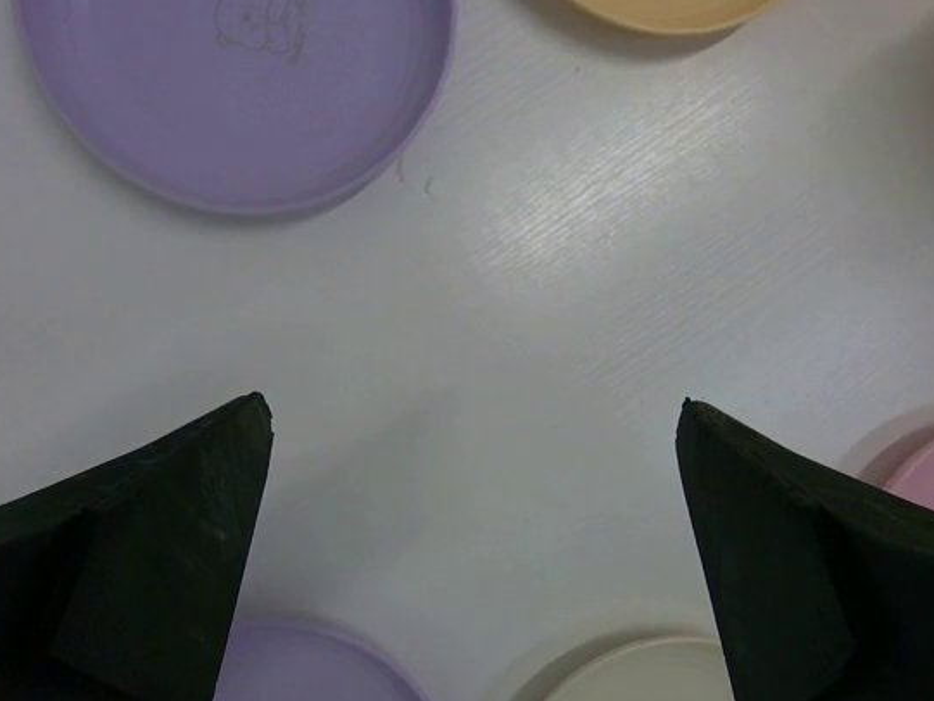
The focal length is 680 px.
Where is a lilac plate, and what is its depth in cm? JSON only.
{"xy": [247, 64], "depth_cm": 33.3}
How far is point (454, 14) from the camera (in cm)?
32.9
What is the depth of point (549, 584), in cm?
37.3
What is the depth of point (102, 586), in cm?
8.5
